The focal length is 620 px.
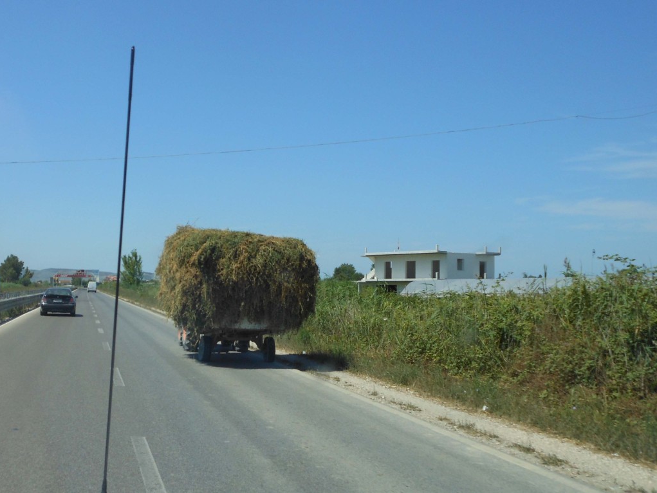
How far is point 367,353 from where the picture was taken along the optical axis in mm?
15563

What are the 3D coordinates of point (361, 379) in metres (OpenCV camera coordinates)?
(0.72, 2.90, 13.61)

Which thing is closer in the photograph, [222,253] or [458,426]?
[458,426]

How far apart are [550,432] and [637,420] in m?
1.14

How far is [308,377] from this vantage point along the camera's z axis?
1362 centimetres

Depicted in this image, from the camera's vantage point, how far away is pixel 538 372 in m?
10.6

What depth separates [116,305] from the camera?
4769mm

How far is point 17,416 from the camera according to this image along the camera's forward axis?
28.5 ft

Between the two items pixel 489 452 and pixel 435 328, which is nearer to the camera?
pixel 489 452

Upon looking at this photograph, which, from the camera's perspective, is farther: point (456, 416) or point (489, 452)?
point (456, 416)

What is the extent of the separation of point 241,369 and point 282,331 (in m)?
1.60

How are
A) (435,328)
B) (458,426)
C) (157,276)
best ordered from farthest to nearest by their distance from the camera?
(157,276) → (435,328) → (458,426)

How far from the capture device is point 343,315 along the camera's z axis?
18.9 metres

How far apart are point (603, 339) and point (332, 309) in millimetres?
10773

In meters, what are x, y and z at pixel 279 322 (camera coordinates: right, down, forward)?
(-1.21, 1.88, 15.38)

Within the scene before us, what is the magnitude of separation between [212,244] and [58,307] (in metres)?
22.8

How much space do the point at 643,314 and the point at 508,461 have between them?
3.94 metres

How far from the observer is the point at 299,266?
15367 millimetres

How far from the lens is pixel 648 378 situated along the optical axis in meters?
9.10

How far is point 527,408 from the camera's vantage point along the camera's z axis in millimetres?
9478

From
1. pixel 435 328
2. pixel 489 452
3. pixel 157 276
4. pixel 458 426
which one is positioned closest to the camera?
pixel 489 452

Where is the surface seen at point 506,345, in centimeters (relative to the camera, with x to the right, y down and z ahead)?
(342, 190, 1200)

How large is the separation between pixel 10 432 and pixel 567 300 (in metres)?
8.86
